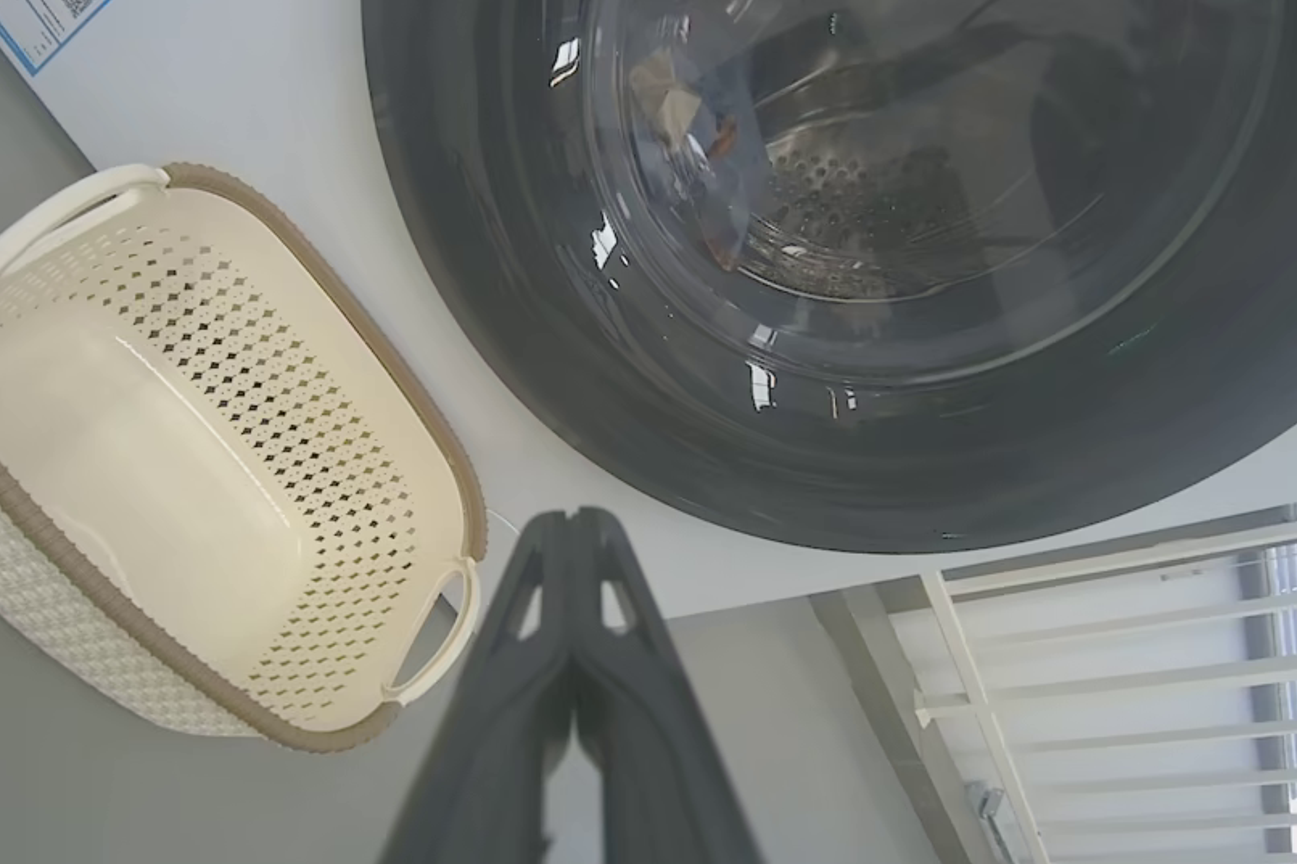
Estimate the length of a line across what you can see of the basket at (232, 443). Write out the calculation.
Physical size ≈ 23.9 cm
Edge pixels: (33, 643), (362, 314)
Size in the image = sqrt((362 - 33)^2 + (643 - 314)^2) = 465 px
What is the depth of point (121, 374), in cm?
48.6
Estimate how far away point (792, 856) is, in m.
1.130
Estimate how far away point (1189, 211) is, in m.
0.339
